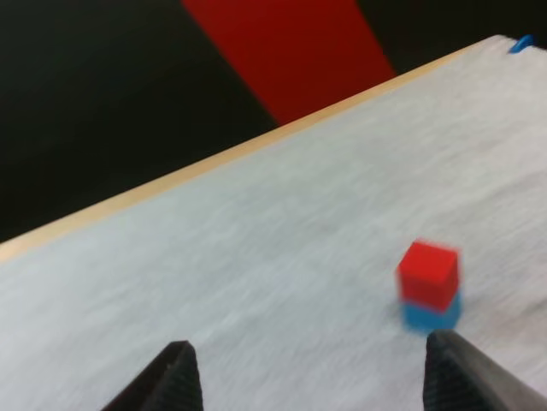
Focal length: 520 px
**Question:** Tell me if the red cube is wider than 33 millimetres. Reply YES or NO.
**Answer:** YES

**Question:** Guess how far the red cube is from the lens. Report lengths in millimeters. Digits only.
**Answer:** 414

